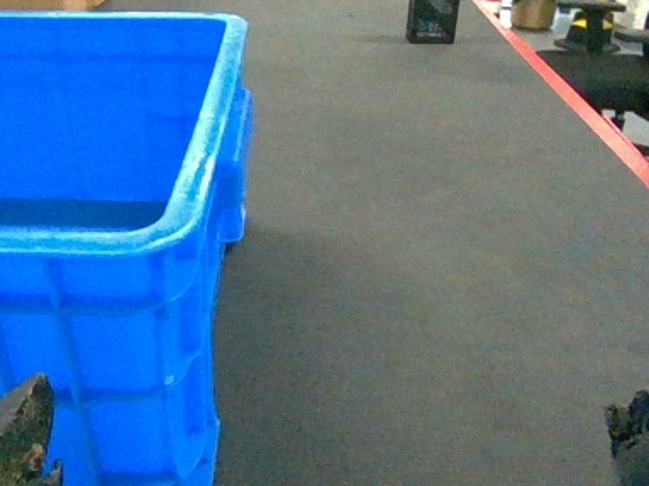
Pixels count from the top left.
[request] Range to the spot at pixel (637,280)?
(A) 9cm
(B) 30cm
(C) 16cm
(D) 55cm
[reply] D
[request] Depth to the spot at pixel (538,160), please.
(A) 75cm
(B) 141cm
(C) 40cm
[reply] A
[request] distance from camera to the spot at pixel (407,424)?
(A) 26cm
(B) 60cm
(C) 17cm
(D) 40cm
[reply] D
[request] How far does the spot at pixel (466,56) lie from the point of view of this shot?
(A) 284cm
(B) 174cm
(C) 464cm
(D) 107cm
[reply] D
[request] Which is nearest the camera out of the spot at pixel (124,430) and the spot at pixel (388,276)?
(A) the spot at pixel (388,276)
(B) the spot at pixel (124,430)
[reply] B
